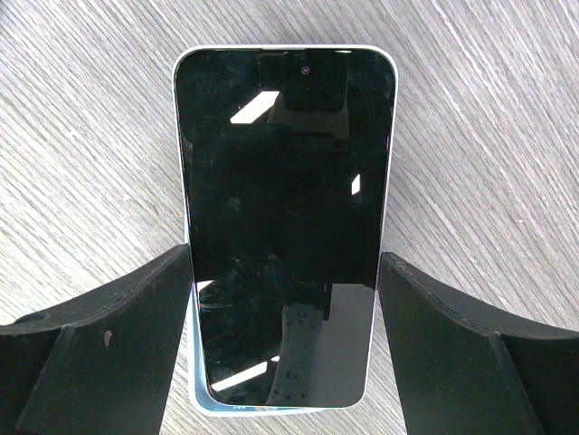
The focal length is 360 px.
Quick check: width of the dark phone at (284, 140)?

7.4 centimeters.

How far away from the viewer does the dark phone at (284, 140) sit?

12.6 centimeters.

